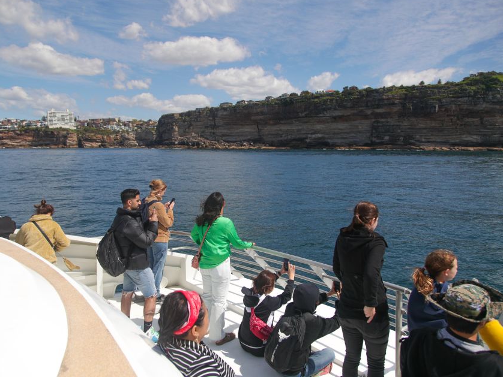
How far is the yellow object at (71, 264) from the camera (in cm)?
419.9
